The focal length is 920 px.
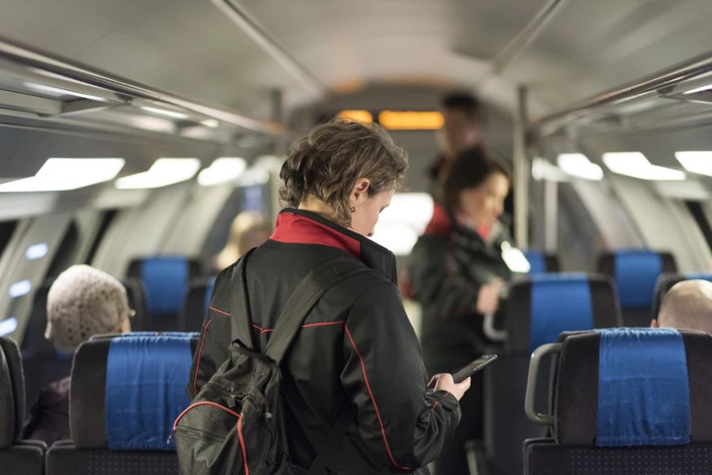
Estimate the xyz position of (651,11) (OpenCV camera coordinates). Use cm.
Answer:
(139, -106, 434)

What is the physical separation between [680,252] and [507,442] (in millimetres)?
2200

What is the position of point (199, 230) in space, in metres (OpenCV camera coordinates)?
(-1.56, -0.07, 9.20)

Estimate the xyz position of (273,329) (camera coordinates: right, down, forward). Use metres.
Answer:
(-0.20, 0.23, 2.25)

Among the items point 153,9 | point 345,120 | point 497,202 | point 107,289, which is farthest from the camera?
point 497,202

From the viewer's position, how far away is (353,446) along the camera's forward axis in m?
2.26

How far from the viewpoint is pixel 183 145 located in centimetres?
651

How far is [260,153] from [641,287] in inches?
155

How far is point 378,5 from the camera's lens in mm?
6414

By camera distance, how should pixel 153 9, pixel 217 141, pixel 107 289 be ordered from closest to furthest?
pixel 107 289 < pixel 153 9 < pixel 217 141

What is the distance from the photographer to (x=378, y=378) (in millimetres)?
2123

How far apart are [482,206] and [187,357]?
264 centimetres

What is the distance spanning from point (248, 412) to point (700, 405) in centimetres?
148

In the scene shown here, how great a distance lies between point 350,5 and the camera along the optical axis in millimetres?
6328

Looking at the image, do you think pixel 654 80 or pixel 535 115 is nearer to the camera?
pixel 654 80

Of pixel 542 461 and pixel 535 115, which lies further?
pixel 535 115

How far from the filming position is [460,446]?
17.7 ft

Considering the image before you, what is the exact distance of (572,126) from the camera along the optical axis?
22.5ft

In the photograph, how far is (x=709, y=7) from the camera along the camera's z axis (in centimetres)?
365

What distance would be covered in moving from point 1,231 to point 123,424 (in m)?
2.95

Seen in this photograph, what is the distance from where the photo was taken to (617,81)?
580 centimetres

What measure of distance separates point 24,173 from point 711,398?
3.02 meters

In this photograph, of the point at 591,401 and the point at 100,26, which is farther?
the point at 100,26
